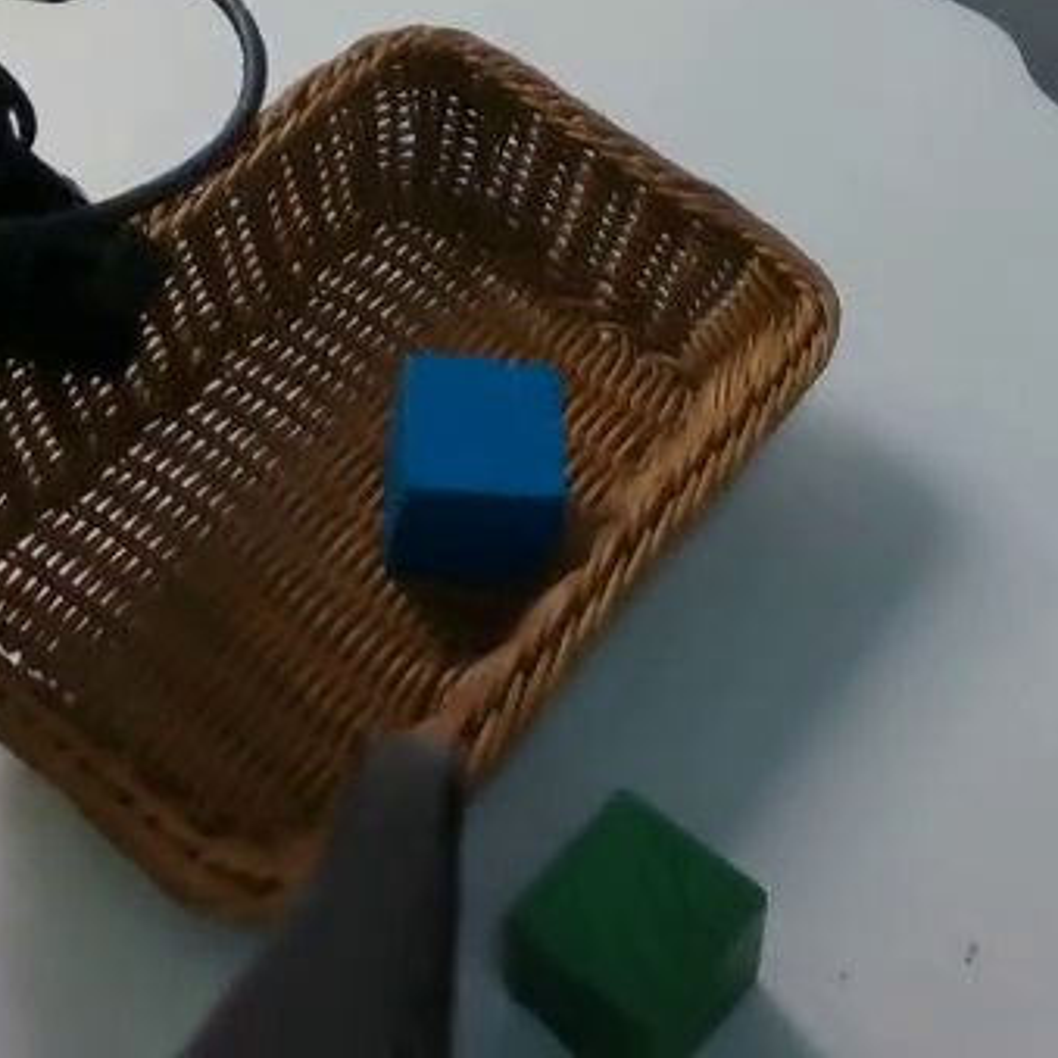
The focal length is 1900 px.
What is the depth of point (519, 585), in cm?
61.2
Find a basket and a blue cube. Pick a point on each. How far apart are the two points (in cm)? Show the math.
Basket: pixel (132, 572), depth ≈ 62.7 cm
Blue cube: pixel (479, 426), depth ≈ 59.2 cm
Gap in the image plane ≈ 12.4 cm
Depth gap = 62.7 - 59.2 = 3.5 cm
Distance = sqrt(gap in the image plane^2 + depth gap^2) = sqrt(12.4^2 + 3.5^2) = 12.9 cm
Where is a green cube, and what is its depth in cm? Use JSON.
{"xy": [631, 947], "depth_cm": 48.6}
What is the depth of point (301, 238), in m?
0.703
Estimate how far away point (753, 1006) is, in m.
0.529
